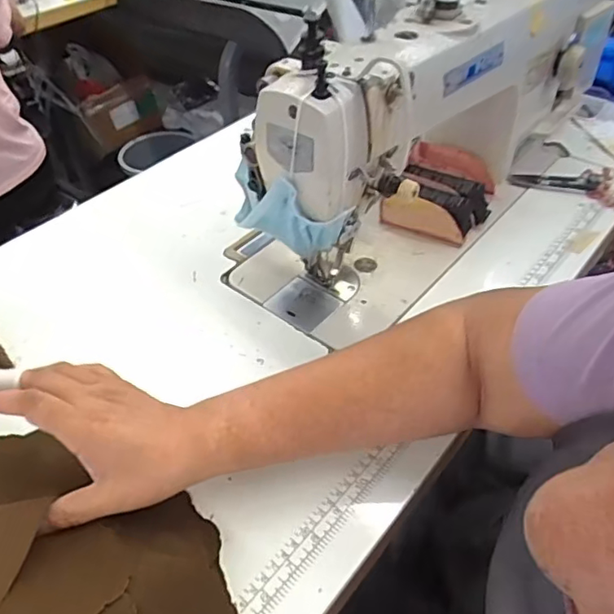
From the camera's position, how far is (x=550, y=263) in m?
0.59

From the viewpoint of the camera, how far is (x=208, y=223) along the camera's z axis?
2.228ft

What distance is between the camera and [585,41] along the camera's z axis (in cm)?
63.8

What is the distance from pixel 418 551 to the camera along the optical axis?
59.1cm

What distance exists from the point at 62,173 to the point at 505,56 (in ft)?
6.09

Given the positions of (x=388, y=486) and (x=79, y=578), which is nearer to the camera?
(x=79, y=578)

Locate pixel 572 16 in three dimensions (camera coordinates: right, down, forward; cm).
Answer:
(29.9, -32.7, 62.9)

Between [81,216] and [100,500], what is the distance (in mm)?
431

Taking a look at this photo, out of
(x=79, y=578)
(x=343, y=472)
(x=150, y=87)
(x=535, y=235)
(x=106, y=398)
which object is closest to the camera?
(x=79, y=578)

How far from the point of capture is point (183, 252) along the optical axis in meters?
0.64

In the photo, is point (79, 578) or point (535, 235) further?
point (535, 235)

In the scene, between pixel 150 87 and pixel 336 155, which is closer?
pixel 336 155

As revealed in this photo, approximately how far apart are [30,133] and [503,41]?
41.27 inches

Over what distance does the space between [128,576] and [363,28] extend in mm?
948

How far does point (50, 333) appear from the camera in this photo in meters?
0.57

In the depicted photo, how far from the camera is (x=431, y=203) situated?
60.4 cm

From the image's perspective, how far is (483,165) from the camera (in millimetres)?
702

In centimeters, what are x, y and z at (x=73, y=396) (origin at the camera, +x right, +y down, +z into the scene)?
(-16.1, 6.1, 38.7)

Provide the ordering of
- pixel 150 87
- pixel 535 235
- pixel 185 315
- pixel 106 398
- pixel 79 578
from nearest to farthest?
1. pixel 79 578
2. pixel 106 398
3. pixel 185 315
4. pixel 535 235
5. pixel 150 87

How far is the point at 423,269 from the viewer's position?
1.963ft

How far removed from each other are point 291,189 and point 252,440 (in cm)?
20.5

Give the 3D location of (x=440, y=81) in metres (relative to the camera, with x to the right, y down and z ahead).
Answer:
(0.117, -0.199, 0.490)

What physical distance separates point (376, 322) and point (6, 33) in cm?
112.0
